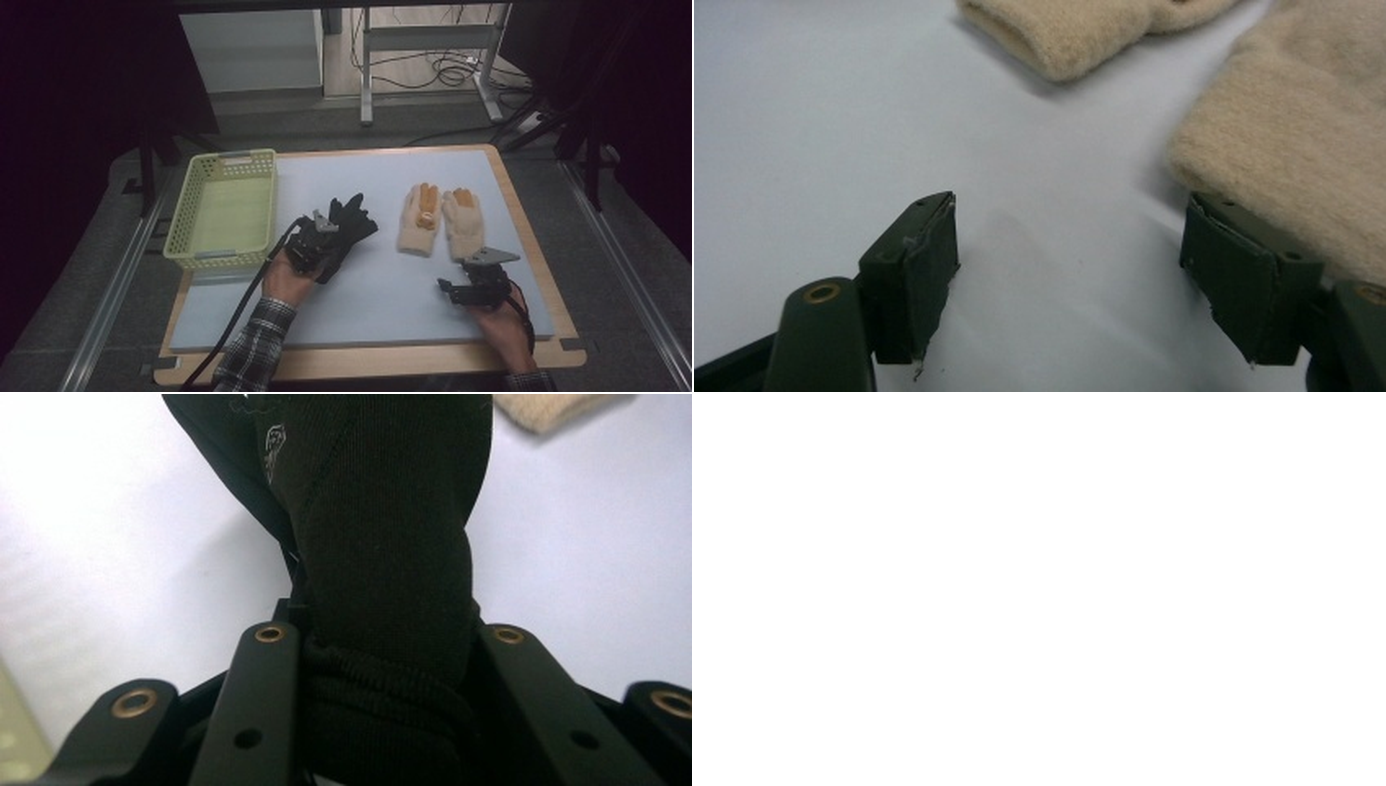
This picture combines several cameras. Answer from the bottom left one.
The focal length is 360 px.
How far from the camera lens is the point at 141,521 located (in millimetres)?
199

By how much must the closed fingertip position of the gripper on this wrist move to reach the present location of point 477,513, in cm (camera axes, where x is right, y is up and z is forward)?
(6.2, 3.4, 7.2)

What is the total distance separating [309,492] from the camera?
7.9 centimetres

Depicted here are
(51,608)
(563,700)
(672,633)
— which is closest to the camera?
(563,700)

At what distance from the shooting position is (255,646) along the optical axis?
7.6 centimetres

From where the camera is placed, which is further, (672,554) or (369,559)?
(672,554)

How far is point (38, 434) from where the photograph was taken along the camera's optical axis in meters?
0.231

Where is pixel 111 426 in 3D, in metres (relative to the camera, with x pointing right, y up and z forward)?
(-0.153, 0.107, 0.228)

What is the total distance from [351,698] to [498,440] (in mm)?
181

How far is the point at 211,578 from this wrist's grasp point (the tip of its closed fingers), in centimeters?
10.5

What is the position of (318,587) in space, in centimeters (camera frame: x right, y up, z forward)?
(-0.6, 0.1, 7.9)

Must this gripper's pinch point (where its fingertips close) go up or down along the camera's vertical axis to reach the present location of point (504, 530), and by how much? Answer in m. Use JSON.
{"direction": "up", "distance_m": 0.025}

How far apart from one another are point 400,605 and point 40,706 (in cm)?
18.8

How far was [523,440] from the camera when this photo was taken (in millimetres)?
191

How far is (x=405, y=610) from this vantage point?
7.4cm

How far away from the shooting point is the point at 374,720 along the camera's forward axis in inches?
2.62

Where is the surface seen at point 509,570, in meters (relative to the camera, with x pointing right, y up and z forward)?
(0.077, 0.010, 0.167)

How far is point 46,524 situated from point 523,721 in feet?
0.844

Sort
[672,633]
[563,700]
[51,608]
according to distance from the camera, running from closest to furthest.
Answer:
[563,700] < [672,633] < [51,608]

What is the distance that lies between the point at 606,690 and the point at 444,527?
0.409 feet

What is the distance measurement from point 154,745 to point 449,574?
63 millimetres

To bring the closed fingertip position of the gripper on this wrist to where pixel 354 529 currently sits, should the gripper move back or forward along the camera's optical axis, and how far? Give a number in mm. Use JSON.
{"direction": "back", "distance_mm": 31}

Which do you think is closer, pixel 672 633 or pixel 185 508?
pixel 672 633

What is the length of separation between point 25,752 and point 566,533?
0.256 metres

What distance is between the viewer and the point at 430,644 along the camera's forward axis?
73mm

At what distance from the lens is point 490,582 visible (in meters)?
0.166

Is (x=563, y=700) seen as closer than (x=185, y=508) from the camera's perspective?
Yes
